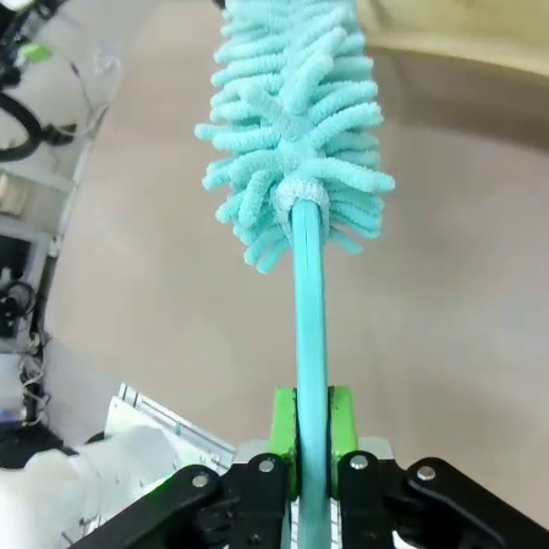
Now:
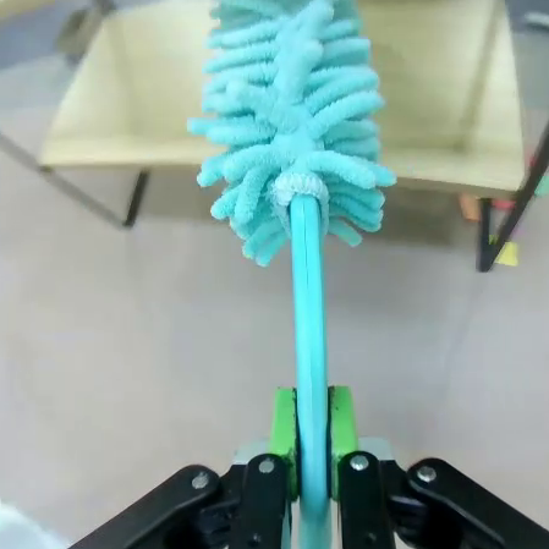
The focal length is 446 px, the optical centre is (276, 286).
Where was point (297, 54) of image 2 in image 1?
moved
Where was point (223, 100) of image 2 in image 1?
moved
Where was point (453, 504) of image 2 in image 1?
on the gripper
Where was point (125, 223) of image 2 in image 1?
hidden
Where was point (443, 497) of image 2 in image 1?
on the gripper
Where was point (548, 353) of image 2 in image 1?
out of view
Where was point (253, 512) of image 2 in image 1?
on the gripper
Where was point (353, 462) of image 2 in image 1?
on the gripper
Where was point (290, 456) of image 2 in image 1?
on the gripper
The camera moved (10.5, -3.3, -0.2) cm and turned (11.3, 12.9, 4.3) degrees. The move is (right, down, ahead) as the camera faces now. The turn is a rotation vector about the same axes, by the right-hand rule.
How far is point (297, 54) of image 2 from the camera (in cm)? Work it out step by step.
Same point in image 1: it moved, so can't triangulate
Depth by eye ~ 14.3 cm
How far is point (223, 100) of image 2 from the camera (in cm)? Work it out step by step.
Same point in image 1: it moved, so can't triangulate
Depth by eye ~ 15.4 cm
